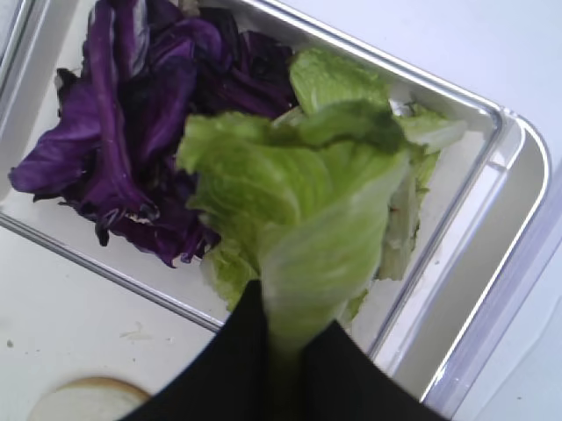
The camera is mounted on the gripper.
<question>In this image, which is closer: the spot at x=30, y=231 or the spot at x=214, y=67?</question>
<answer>spot at x=214, y=67</answer>
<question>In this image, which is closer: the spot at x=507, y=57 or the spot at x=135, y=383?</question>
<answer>spot at x=507, y=57</answer>
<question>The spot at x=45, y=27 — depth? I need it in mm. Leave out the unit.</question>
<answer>220</answer>
